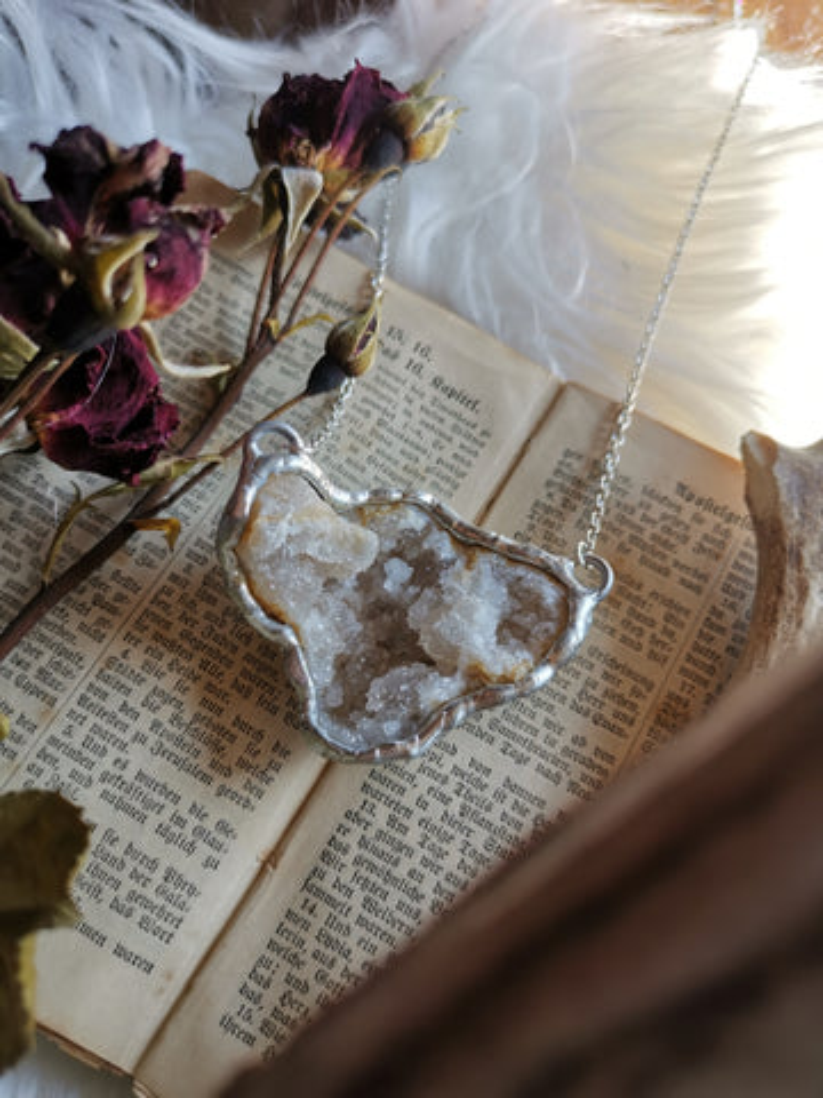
physical length of the dark red dried rose seen at column 328, row 124:
0.025m
grip width for the silver metal frame seen at column 446, row 522:
0.056m
the necklace seen at column 417, row 575_width:
0.058m
est. distance the necklace seen at column 417, row 575 to the dried rose seen at column 131, row 209:
0.080m
